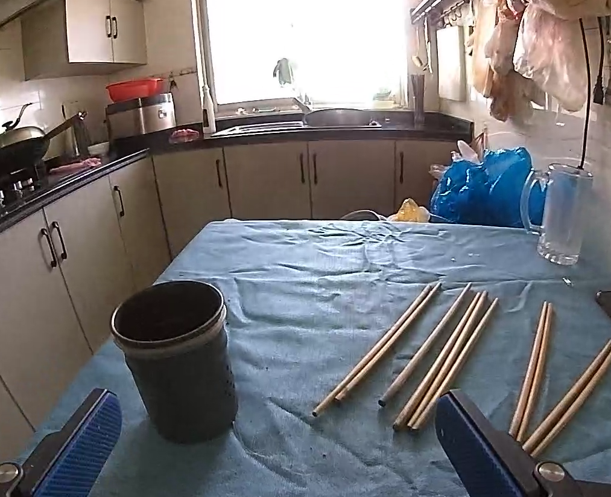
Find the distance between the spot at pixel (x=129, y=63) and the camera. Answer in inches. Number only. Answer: 66.0
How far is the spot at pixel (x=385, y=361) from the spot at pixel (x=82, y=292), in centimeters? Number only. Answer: 111.5
